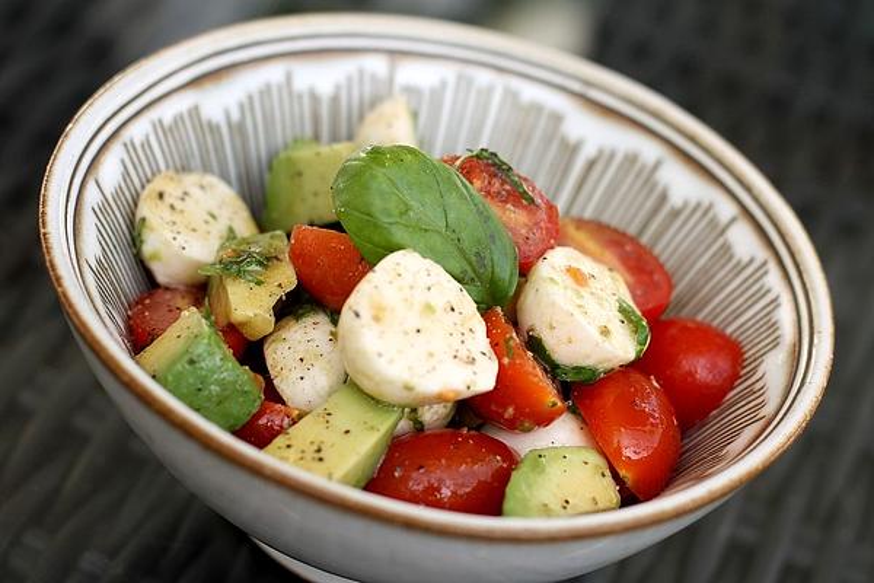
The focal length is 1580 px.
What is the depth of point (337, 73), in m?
0.383
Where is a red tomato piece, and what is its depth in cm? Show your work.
Pixel: (446, 471)
Edges: (378, 470), (512, 471)
Span in pixels = sqrt((512 - 378)^2 + (471 - 470)^2) = 134 px
True span: about 2.5 cm
Depth = focal length * true span / span in pixels = 1580 * 2.5 / 134 = 29.5 cm
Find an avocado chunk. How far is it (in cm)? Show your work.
Pixel: (340, 437)
Edges: (277, 458), (401, 413)
Span in pixels = sqrt((401 - 277)^2 + (458 - 413)^2) = 132 px
True span: about 2.4 cm
Depth = focal length * true span / span in pixels = 1580 * 2.4 / 132 = 28.7 cm
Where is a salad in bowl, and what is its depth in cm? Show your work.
Pixel: (426, 328)
Edges: (137, 249), (714, 407)
Span in pixels = sqrt((714 - 137)^2 + (407 - 249)^2) = 598 px
True span: about 11.8 cm
Depth = focal length * true span / span in pixels = 1580 * 11.8 / 598 = 31.2 cm
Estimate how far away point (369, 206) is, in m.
0.299
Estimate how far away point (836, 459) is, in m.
0.389
